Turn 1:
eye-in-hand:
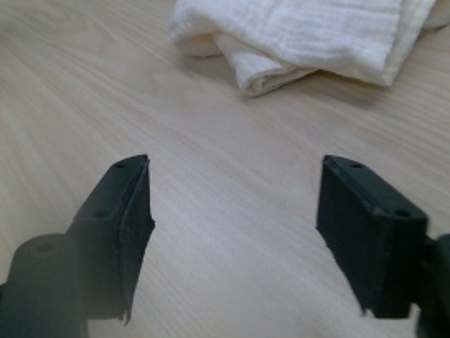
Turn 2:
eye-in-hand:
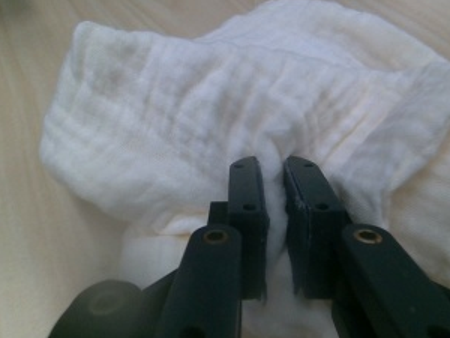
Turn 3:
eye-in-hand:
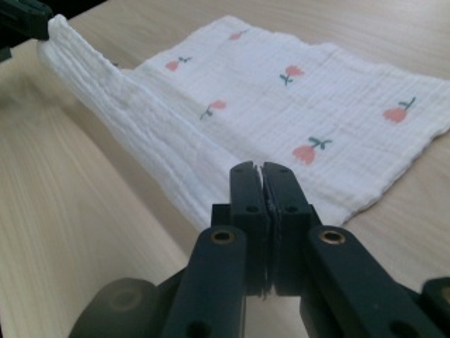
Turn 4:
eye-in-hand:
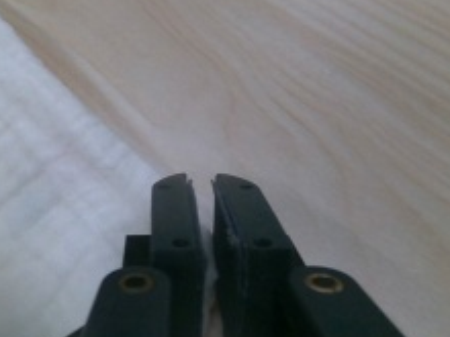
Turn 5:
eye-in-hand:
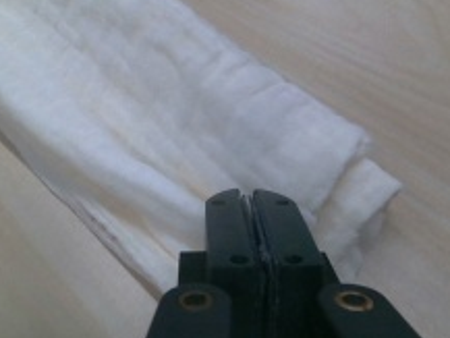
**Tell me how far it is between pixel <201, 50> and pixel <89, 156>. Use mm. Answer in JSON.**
{"answer_mm": 48}

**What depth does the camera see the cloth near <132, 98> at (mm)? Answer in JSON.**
{"answer_mm": 141}

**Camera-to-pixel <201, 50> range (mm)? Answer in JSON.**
{"answer_mm": 139}

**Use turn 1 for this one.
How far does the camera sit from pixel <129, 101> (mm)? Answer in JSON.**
{"answer_mm": 248}

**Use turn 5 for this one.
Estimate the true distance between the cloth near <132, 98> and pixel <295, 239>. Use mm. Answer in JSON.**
{"answer_mm": 80}

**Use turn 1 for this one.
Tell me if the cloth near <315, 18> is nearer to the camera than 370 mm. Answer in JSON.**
{"answer": true}

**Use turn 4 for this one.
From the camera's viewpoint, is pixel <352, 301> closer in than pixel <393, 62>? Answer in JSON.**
{"answer": true}

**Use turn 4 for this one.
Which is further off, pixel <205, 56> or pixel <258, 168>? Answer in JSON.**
{"answer": "pixel <205, 56>"}

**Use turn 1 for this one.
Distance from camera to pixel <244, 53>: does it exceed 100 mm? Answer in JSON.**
{"answer": true}

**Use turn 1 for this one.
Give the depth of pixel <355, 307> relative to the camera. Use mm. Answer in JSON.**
{"answer_mm": 149}

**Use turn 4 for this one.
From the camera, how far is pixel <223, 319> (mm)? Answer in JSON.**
{"answer_mm": 83}

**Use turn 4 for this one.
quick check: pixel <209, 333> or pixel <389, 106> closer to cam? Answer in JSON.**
{"answer": "pixel <209, 333>"}

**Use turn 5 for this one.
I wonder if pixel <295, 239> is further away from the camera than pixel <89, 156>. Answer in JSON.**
{"answer": false}

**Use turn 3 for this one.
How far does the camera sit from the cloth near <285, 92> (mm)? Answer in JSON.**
{"answer_mm": 265}

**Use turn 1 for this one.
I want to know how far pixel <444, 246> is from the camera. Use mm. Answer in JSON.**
{"answer_mm": 69}

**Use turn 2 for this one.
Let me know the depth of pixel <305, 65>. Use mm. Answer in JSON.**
{"answer_mm": 130}

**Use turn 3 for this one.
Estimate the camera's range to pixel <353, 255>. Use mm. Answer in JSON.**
{"answer_mm": 61}

